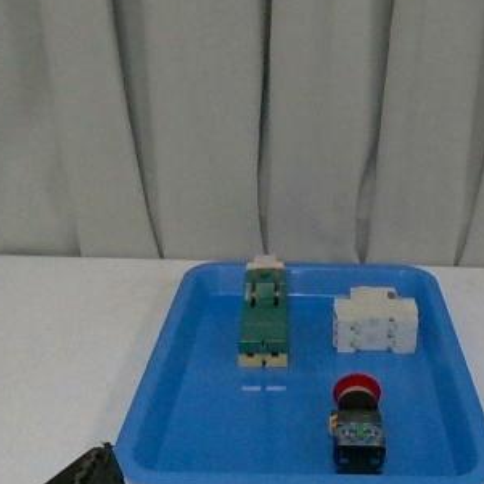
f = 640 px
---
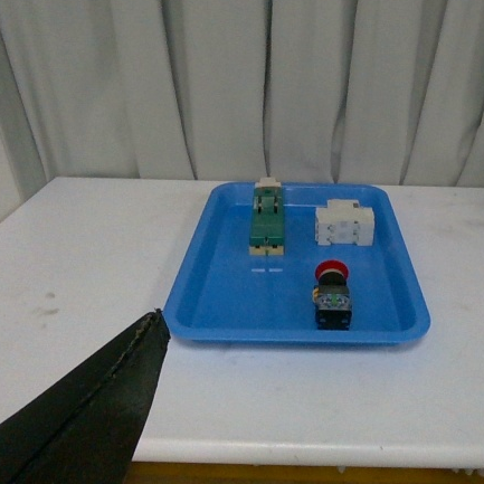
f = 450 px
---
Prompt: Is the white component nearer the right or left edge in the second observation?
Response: Right.

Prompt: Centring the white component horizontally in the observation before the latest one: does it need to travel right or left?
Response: Left.

